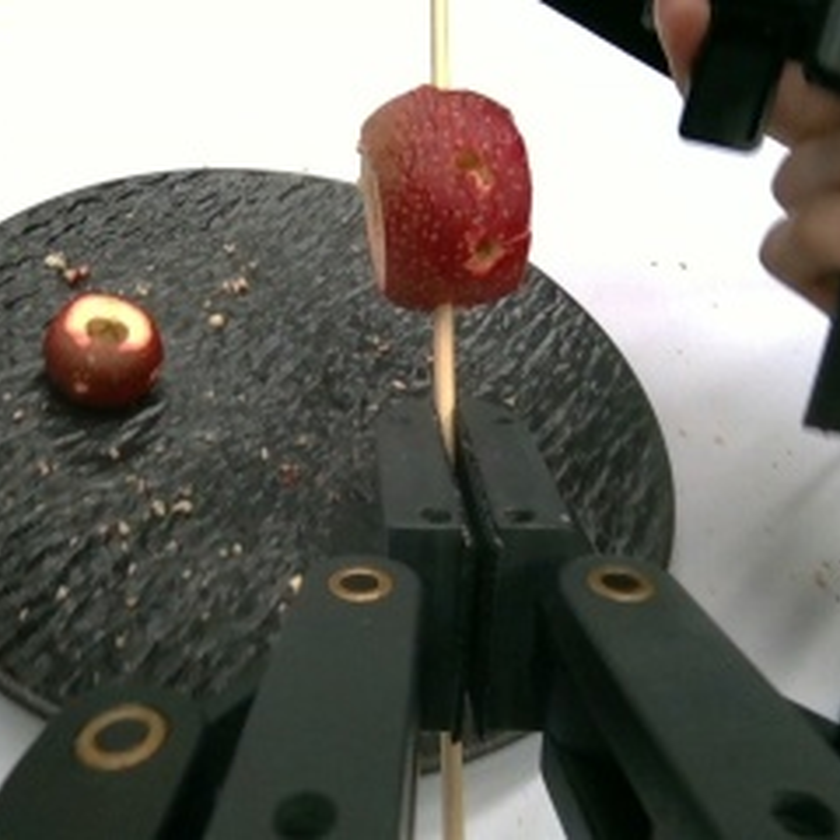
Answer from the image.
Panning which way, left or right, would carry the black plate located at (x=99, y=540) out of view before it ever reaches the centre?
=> right
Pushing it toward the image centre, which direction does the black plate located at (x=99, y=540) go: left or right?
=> right
